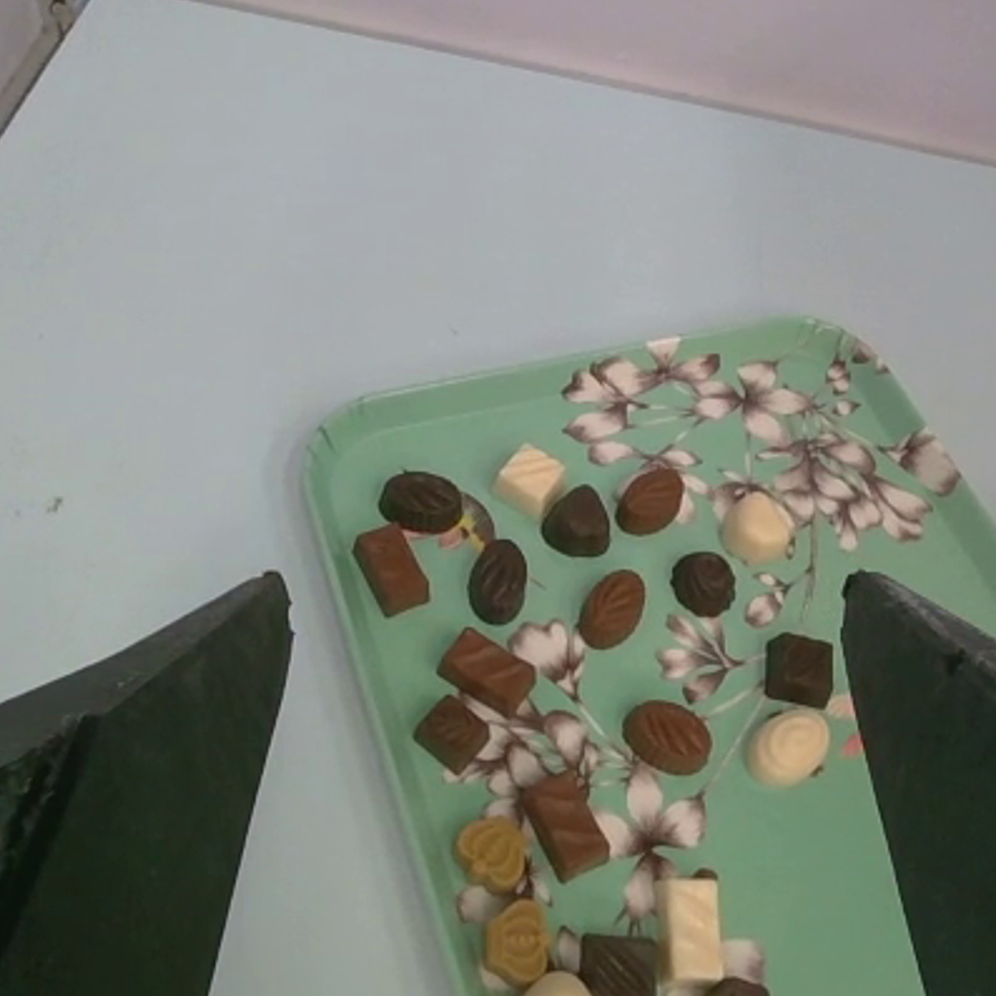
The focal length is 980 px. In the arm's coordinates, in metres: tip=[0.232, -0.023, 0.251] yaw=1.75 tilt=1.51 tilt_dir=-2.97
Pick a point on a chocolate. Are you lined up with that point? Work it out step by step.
Chocolate: at (563, 824)
Spot straight below the gripper: (453, 920)
Offset right in the image ~ 0.037 m
Offset up in the image ~ 0.033 m
Image right, in the arm's axes = (cos(yaw), sin(yaw)) = (cos(1.75), sin(1.75)) = (-0.178, 0.984)
Image up, in the arm's axes = (-sin(yaw), cos(yaw)) = (-0.984, -0.178)
Move = offset right * image right + offset up * image up = 0.037 * (-0.178, 0.984) + 0.033 * (-0.984, -0.178) = (-0.039, 0.031) m
Goal = tip + move = (0.232, -0.023) + (-0.039, 0.031) = (0.193, 0.008) m
Length of the move = sqrt((-0.039)**2 + 0.031**2) = 0.050 m
Lined up (within 0.02 m)? 0.050 >= 0.02, so no
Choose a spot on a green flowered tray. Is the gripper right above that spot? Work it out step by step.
Green flowered tray: at (786, 410)
Spot straight below the gripper: (453, 920)
Offset right in the image ~ 0.155 m
Offset up in the image ~ 0.253 m
Image right, in the arm's axes = (cos(yaw), sin(yaw)) = (cos(1.75), sin(1.75)) = (-0.178, 0.984)
Image up, in the arm's axes = (-sin(yaw), cos(yaw)) = (-0.984, -0.178)
Move = offset right * image right + offset up * image up = 0.155 * (-0.178, 0.984) + 0.253 * (-0.984, -0.178) = (-0.277, 0.107) m
Goal = tip + move = (0.232, -0.023) + (-0.277, 0.107) = (-0.045, 0.084) m
Length of the move = sqrt((-0.277)**2 + 0.107**2) = 0.297 m
Lined up (within 0.02 m)? 0.297 >= 0.02, so no
